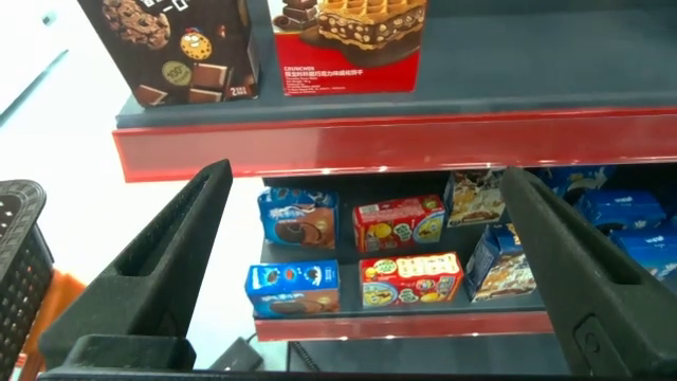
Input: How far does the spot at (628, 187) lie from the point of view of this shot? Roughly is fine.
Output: 53 cm
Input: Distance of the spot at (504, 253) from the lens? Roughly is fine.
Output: 43 cm
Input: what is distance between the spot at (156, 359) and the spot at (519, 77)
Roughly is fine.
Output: 28 cm
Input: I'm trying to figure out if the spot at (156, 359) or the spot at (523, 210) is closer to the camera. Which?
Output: The spot at (156, 359)
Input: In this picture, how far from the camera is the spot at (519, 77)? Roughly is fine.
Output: 25 cm
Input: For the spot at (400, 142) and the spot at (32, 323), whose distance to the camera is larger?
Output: The spot at (32, 323)
